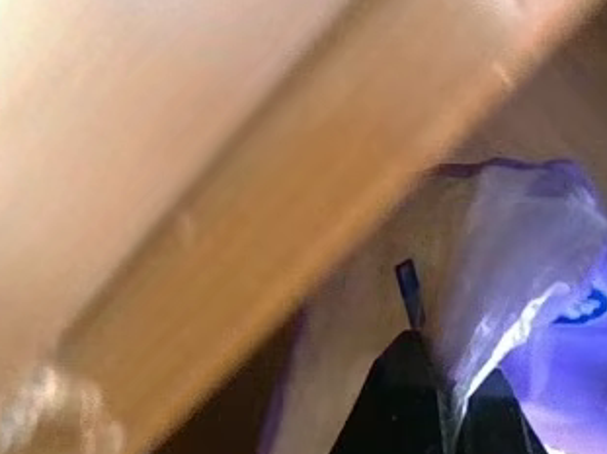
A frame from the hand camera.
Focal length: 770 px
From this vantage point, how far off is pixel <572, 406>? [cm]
roughly 12.3cm
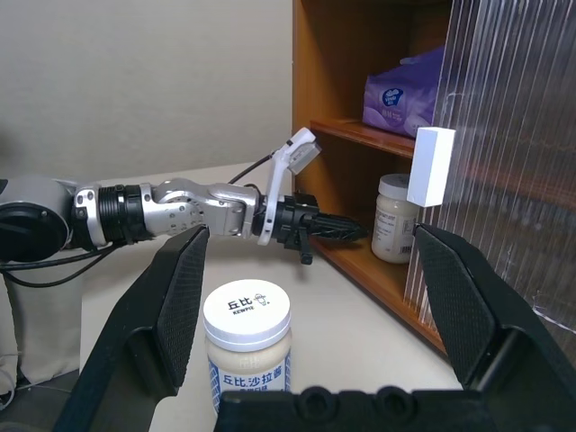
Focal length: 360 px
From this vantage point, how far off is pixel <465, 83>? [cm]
roughly 21.6cm
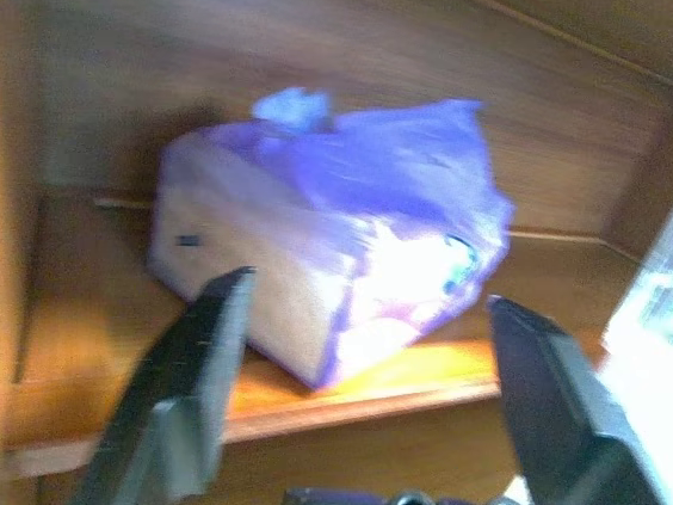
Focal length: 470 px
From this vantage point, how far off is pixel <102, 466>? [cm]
roughly 6.5cm
